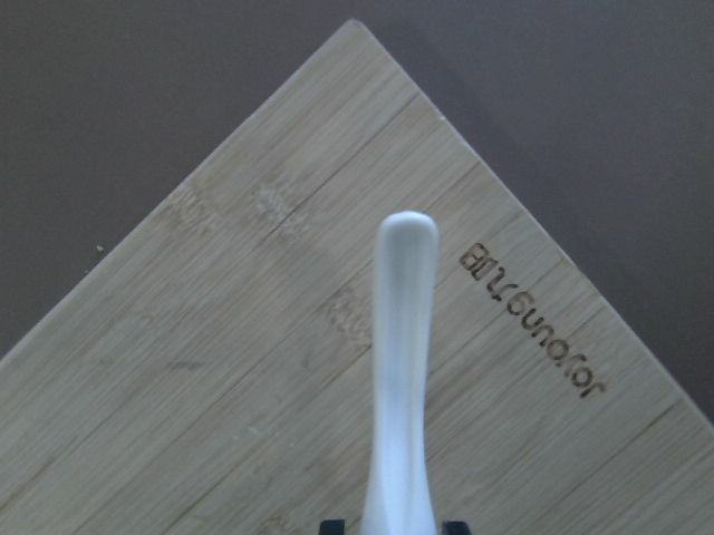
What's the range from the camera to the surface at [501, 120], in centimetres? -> 19.1 centimetres
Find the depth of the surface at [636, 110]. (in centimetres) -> 19.0 centimetres
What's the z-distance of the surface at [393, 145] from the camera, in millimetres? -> 175 millimetres
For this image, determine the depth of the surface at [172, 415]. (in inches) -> 7.2 inches
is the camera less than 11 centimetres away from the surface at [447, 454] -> No
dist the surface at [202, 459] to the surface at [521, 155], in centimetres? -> 16.0 centimetres
